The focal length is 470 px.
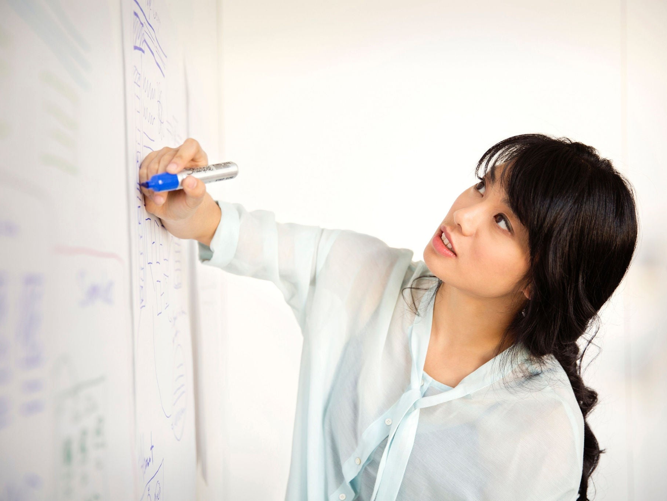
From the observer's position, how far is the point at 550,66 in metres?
1.75

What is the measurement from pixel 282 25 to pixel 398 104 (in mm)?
491

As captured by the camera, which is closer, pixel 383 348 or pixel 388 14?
pixel 383 348

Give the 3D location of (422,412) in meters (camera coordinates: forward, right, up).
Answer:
(0.88, 0.17, -0.30)

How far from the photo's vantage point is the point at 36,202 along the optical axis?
0.34 metres

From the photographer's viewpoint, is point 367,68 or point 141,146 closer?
point 141,146

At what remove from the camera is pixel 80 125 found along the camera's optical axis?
16.1 inches

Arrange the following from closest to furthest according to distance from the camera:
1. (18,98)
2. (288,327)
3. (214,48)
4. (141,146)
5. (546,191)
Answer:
1. (18,98)
2. (141,146)
3. (546,191)
4. (214,48)
5. (288,327)

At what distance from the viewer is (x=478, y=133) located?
177cm

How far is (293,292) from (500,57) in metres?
1.33

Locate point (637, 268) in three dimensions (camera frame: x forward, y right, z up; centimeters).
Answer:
(182, 119, -7)

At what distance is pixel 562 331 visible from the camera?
87 cm

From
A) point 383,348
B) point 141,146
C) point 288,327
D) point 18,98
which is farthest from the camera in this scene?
point 288,327

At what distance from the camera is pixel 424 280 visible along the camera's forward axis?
986mm

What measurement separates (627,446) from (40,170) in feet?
7.41

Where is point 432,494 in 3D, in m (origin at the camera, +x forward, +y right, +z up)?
(0.87, 0.18, -0.45)

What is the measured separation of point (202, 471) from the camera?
1.11m

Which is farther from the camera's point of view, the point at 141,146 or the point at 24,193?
the point at 141,146

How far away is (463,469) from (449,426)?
0.25 feet

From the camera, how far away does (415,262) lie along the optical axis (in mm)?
1047

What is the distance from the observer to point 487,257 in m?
0.79

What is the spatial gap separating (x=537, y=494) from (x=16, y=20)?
0.95m

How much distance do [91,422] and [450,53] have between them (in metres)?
1.70
